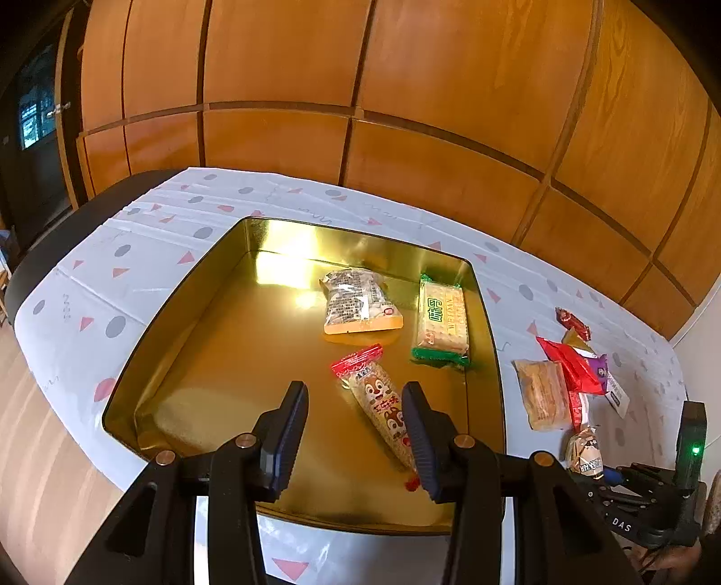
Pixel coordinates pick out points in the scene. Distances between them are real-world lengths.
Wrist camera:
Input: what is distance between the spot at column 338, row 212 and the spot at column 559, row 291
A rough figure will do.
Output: 42 centimetres.
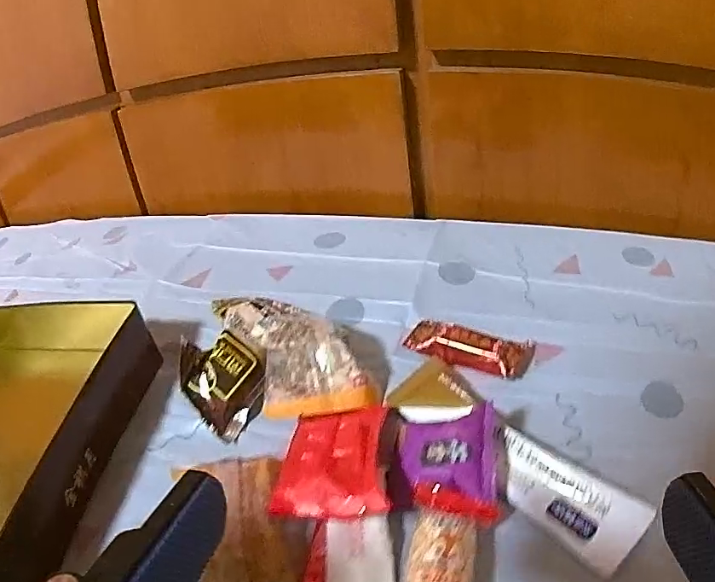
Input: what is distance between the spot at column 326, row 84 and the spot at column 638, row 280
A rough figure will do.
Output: 34 centimetres.
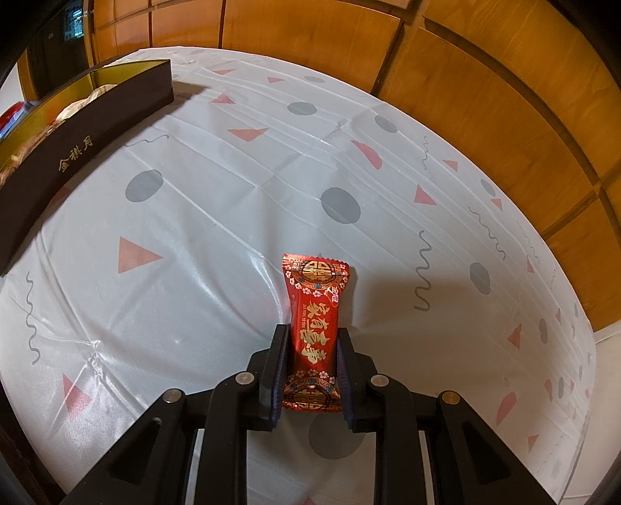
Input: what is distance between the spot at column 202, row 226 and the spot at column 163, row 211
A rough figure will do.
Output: 3 centimetres.
